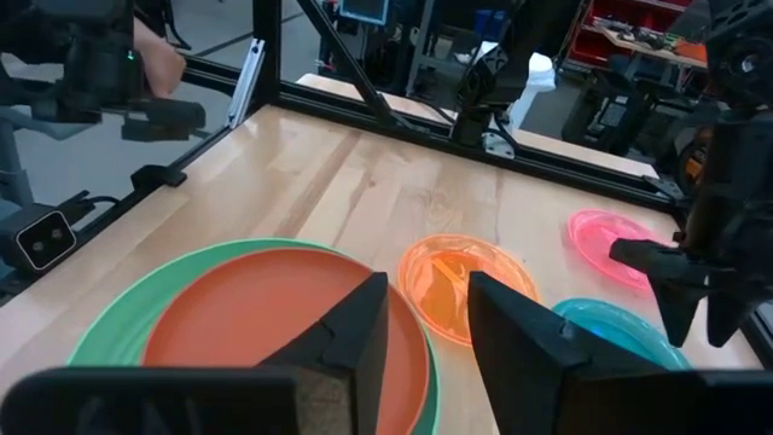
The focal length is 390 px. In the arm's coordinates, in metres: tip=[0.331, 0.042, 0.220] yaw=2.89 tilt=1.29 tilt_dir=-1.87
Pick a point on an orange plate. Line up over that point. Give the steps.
Orange plate: at (254, 302)
Going straight down, the gripper lands: below the image
Error right in the image ≈ -0.091 m
Error up in the image ≈ 0.138 m
Image right, in the arm's axes = (cos(yaw), sin(yaw)) = (cos(2.89), sin(2.89)) = (-0.969, 0.249)
Image up, in the arm's axes = (-sin(yaw), cos(yaw)) = (-0.249, -0.969)
Move = error right * image right + error up * image up = -0.091 * (-0.969, 0.249) + 0.138 * (-0.249, -0.969) = (0.054, -0.156) m
Goal = tip + move = (0.331, 0.042) + (0.054, -0.156) = (0.385, -0.114) m
Distance to move = sqrt(0.054^2 + (-0.156)^2) = 0.165 m
Already lined up (within 0.02 m)? 0.165 >= 0.02, so no
